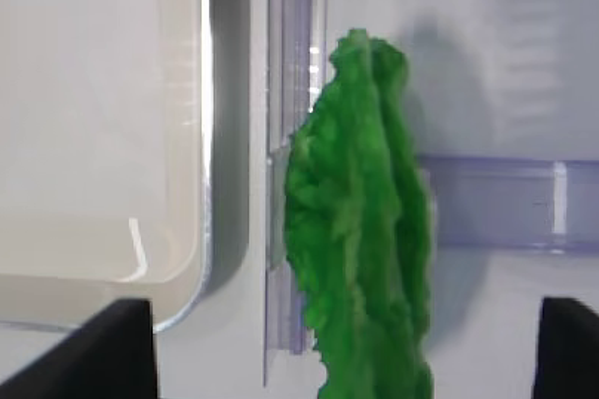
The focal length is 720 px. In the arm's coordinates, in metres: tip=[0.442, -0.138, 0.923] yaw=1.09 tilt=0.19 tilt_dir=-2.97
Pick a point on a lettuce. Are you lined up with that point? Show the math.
Lettuce: pixel (358, 230)
Where the gripper would land: (354, 305)
Gap right in the picture ~ 0.001 m
Gap up in the picture ~ 0.014 m
Picture right, in the arm's axes = (cos(yaw), sin(yaw)) = (cos(1.09), sin(1.09)) = (0.462, 0.887)
Picture up, in the arm's axes = (-sin(yaw), cos(yaw)) = (-0.887, 0.462)
Move = gap right * picture right + gap up * picture up = 0.001 * (0.462, 0.887) + 0.014 * (-0.887, 0.462) = (-0.012, 0.007) m
Target = tip + move = (0.442, -0.138) + (-0.012, 0.007) = (0.430, -0.131) m
Distance to move = sqrt((-0.012)**2 + 0.007**2) = 0.014 m
Lined up (within 0.02 m)? 0.014 < 0.02, so yes
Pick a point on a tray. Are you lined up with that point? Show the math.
Tray: pixel (48, 198)
Where the gripper would land: (354, 305)
Gap right in the picture ~ -0.126 m
Gap up in the picture ~ -0.011 m, after correcting for the viewing angle (in raw pixels, the point is above the landing spot)
Picture right, in the arm's axes = (cos(yaw), sin(yaw)) = (cos(1.09), sin(1.09)) = (0.462, 0.887)
Picture up, in the arm's axes = (-sin(yaw), cos(yaw)) = (-0.887, 0.462)
Move = gap right * picture right + gap up * picture up = -0.126 * (0.462, 0.887) + (-0.011) * (-0.887, 0.462) = (-0.048, -0.117) m
Target = tip + move = (0.442, -0.138) + (-0.048, -0.117) = (0.394, -0.255) m
Distance to move = sqrt((-0.048)**2 + (-0.117)**2) = 0.126 m
Lined up (within 0.02 m)? 0.126 >= 0.02, so no
